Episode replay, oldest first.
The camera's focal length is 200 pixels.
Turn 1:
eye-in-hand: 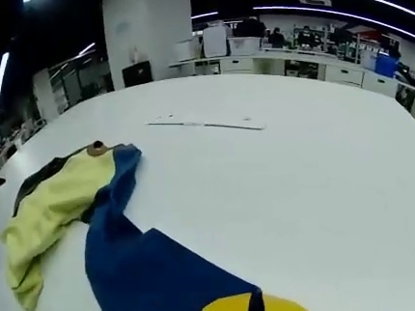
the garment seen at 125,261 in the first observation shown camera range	5.8 inches
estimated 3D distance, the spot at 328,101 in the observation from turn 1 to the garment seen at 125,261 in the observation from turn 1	23.1 inches
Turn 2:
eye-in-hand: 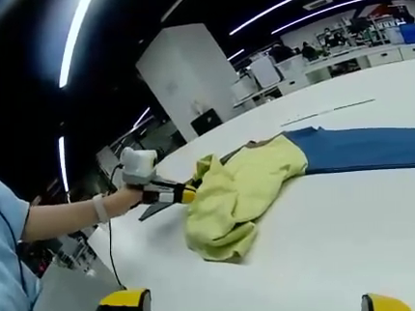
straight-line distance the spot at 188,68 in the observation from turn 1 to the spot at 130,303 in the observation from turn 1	121.7 inches
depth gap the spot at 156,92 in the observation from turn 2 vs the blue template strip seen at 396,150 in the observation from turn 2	128.1 inches
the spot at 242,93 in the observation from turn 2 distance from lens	105.2 inches
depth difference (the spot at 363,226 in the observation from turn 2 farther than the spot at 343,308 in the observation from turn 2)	2.0 inches
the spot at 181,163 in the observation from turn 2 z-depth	42.5 inches
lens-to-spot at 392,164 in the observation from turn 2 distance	6.8 inches
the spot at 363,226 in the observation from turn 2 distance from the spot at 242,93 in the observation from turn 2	106.8 inches
